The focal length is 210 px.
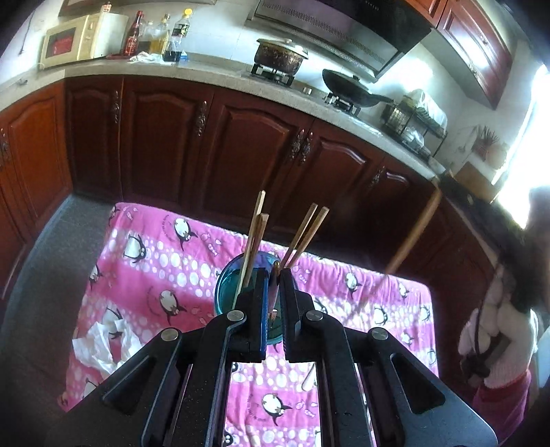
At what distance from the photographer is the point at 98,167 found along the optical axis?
2.553 feet

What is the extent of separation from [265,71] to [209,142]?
1.486 ft

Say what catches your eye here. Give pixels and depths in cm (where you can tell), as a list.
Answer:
- blue glass cup (237, 285)
- pink penguin cloth (155, 275): 32.7 cm

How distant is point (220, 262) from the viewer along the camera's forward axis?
39.0 centimetres

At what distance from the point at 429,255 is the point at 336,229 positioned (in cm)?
57.1

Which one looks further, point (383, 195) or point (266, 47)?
point (383, 195)

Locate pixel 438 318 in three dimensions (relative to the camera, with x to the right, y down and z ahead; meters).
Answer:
(0.803, 0.452, 0.712)

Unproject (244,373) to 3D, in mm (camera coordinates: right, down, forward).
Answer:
(-45, 241, 281)

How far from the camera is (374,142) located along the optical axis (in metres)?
0.806

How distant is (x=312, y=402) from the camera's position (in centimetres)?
26.9

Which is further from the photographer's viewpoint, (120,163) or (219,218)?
(219,218)

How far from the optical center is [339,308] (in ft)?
1.428

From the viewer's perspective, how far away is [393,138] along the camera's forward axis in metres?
1.145

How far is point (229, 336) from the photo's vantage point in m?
0.067

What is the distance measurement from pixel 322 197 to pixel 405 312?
0.686 metres

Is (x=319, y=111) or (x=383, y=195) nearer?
(x=319, y=111)

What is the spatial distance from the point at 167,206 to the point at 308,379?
1.004m

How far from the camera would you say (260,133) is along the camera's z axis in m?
0.785
